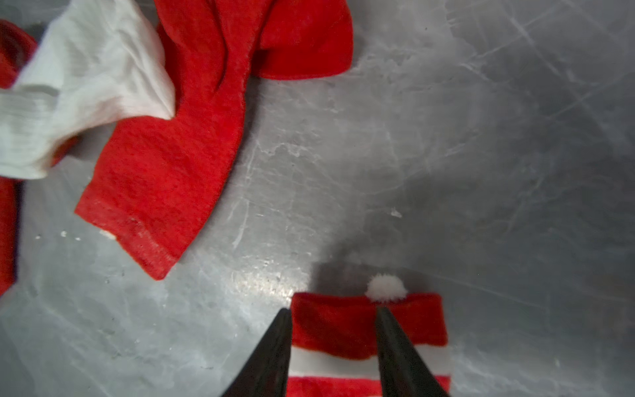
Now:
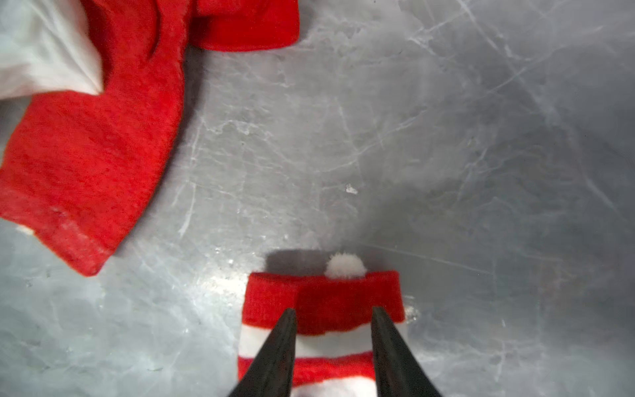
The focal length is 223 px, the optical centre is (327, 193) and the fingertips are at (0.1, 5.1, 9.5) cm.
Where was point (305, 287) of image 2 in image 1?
[346, 307]
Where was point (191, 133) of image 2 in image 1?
[247, 154]
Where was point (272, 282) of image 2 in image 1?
[315, 301]
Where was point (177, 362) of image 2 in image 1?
[226, 363]
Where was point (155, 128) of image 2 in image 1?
[217, 150]
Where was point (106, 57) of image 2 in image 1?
[179, 88]
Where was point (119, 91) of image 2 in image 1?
[188, 116]
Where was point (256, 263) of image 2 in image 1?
[301, 278]
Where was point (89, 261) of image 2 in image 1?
[159, 266]
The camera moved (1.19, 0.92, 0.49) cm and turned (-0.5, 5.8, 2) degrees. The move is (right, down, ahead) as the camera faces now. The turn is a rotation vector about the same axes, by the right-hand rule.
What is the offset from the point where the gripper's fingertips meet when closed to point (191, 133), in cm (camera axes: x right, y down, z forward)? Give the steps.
Same point in image 1: (247, 154)
Lens distortion: small
With the camera's turn undone = (247, 154) rotated by (0.5, -5.8, -2) degrees = (219, 154)
Disparity in x = 219 - 191 = 28 px
Pixels from centre = 219 - 327 = -108 px
Depth = (focal length * move right - pixels from centre * move ahead) / disparity = (223 * 1.19 - (-108) * 0.49) / 28 = (265.37 - (-52.92)) / 28 = 318.29 / 28 = 11.4 cm
Right of the camera ≈ -7.0 cm
Down from the camera ≈ -2.9 cm
Offset = (right, down, depth) - fingertips = (-7.0, -2.9, 11.4) - (0.1, 5.1, 9.5) = (-7.1, -8.0, 1.9) cm
If I closed now, would that point be between the fingertips? no
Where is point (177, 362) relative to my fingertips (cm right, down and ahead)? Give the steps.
Same point in image 1: (226, 363)
Lens distortion: small
With the camera's turn undone = (226, 363) rotated by (0.5, -5.8, -2) degrees = (205, 373)
Disparity in x = 205 - 177 = 28 px
Pixels from centre = 205 - 327 = -122 px
Depth = (focal length * move right - pixels from centre * move ahead) / disparity = (223 * 1.19 - (-122) * 0.49) / 28 = (265.37 - (-59.78)) / 28 = 325.15 / 28 = 11.6 cm
Right of the camera ≈ -7.9 cm
Down from the camera ≈ 8.3 cm
Offset = (right, down, depth) - fingertips = (-7.9, 8.3, 11.6) - (0.1, 5.1, 9.5) = (-8.0, 3.2, 2.1) cm
If I closed now, would that point be between the fingertips? no
